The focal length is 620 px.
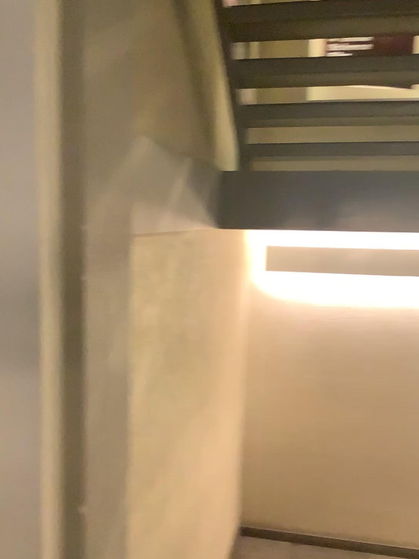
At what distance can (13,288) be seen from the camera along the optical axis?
1.68 metres

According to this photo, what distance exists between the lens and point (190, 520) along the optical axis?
3200 mm

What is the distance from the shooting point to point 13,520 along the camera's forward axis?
1757 mm

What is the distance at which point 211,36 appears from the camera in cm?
298

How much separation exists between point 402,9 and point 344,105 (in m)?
0.63

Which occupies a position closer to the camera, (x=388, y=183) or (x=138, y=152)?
(x=138, y=152)

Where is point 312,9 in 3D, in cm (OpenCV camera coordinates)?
(47, -122, 286)

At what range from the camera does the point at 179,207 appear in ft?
8.74

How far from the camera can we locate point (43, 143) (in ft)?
5.33

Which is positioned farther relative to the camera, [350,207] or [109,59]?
[350,207]

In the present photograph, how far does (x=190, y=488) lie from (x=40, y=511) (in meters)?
1.58

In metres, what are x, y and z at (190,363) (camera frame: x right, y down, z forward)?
(-0.10, 0.44, 3.18)

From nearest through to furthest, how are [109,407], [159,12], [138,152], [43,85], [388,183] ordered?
[43,85], [109,407], [138,152], [159,12], [388,183]

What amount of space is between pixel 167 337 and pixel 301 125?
1544 millimetres

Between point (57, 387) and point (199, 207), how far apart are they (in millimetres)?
1522

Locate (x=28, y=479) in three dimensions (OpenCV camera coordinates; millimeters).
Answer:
(-517, 573, 1733)

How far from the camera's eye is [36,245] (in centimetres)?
165

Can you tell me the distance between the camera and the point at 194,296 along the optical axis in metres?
3.27

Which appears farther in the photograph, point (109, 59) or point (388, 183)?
point (388, 183)

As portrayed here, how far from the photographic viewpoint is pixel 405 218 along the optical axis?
3696 mm

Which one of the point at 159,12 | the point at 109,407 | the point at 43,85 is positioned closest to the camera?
the point at 43,85

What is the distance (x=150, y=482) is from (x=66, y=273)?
120cm

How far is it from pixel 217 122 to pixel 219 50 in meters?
0.44
